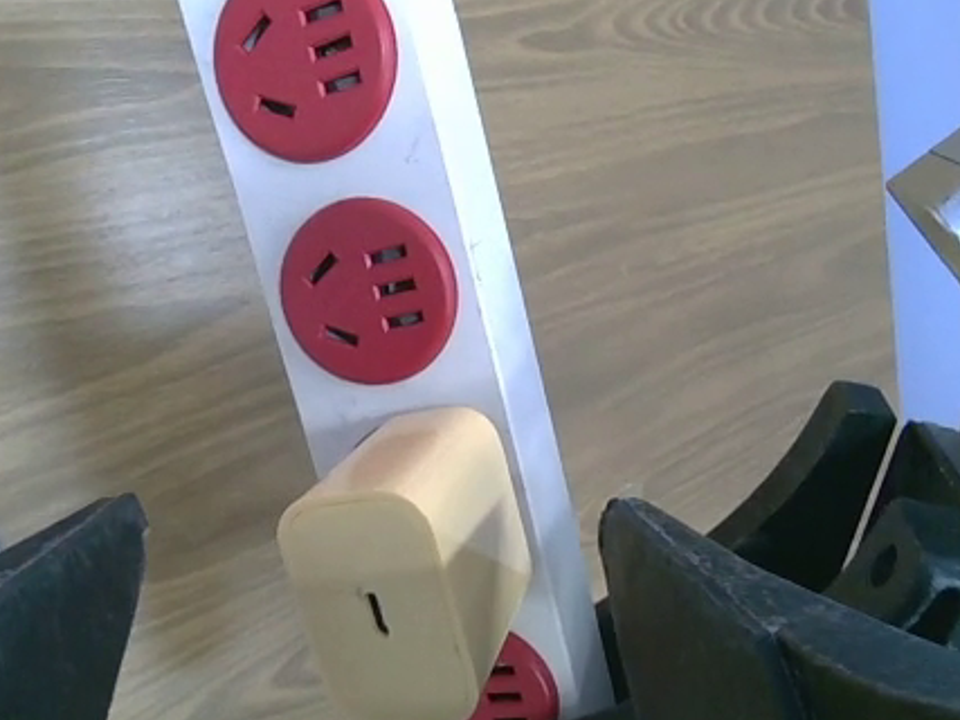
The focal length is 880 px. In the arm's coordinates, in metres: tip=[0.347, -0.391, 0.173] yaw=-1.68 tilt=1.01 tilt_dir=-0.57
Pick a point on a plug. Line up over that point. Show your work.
Plug: at (403, 547)
Going straight down, the gripper lands at: (372, 515)
Gap right in the image: about -0.005 m (measured in the arm's xy plane; from this camera angle, the point appears right of the landing spot)
Gap up in the image: about -0.004 m
Image right, in the arm's axes = (cos(yaw), sin(yaw)) = (cos(-1.68), sin(-1.68)) = (-0.109, -0.994)
Image up, in the arm's axes = (-sin(yaw), cos(yaw)) = (0.994, -0.109)
Move = gap right * image right + gap up * image up = -0.005 * (-0.109, -0.994) + (-0.004) * (0.994, -0.109) = (-0.003, 0.005) m
New position = tip + move = (0.347, -0.391) + (-0.003, 0.005) = (0.344, -0.386) m
Distance to move = sqrt((-0.003)^2 + 0.005^2) = 0.006 m
Already lined up (within 0.02 m)? 0.006 < 0.02, so yes
